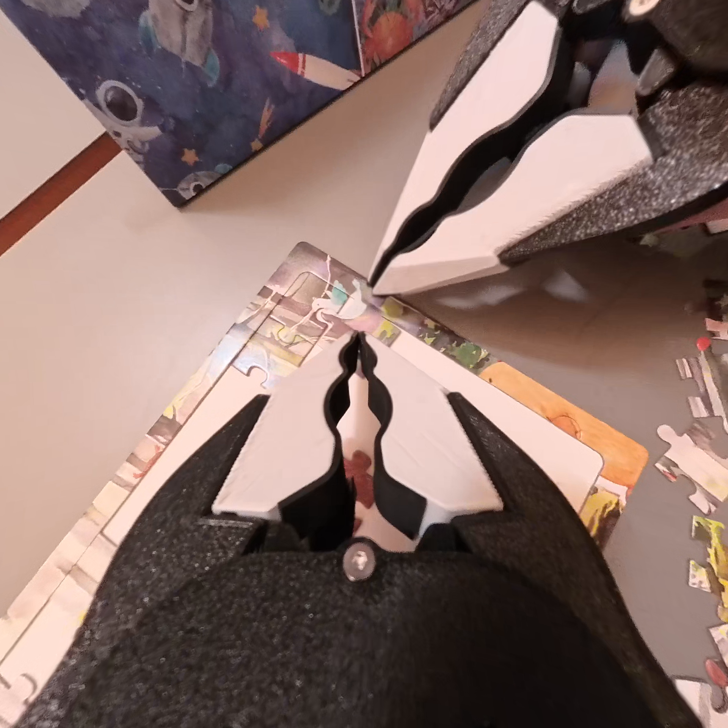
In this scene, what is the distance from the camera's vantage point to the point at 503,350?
164 millimetres

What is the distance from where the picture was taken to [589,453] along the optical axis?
0.15 m

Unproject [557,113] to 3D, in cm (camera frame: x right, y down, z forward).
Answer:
(6.2, -8.0, 9.7)

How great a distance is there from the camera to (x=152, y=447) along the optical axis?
0.516ft

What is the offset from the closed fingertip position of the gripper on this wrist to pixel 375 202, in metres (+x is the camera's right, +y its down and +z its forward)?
(0.007, -0.084, 0.033)

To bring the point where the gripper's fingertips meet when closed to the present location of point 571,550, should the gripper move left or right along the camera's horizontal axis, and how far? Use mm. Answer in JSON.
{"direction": "right", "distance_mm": 39}

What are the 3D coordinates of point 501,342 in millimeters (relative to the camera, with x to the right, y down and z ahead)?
(75, -11, 166)

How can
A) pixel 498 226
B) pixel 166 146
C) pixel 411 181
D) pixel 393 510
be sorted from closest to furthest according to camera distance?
pixel 393 510
pixel 498 226
pixel 411 181
pixel 166 146

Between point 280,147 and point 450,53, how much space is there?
5.30 inches

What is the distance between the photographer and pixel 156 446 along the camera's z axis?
0.16m

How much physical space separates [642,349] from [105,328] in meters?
0.29

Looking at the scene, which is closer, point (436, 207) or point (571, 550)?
point (571, 550)

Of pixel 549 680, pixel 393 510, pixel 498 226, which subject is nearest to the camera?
pixel 549 680

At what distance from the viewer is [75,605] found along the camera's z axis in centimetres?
14.3

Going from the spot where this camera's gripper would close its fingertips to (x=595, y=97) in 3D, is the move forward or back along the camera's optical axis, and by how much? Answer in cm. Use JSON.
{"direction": "forward", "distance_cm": 4.5}

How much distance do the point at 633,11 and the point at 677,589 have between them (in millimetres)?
213

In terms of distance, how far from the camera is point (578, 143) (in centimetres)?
8.3

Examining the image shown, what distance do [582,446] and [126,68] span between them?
0.28 m

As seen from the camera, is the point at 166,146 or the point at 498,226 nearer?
the point at 498,226

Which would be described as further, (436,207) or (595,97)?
(595,97)

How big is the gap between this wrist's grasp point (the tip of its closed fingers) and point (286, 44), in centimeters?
16.4

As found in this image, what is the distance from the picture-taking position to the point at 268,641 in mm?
43

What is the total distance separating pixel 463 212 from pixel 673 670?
0.699 feet

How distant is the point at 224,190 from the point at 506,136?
0.536ft

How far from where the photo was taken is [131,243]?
0.18 m

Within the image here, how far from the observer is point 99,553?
0.15 m

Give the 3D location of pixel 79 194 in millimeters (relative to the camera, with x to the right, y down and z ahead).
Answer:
(-177, -106, 190)
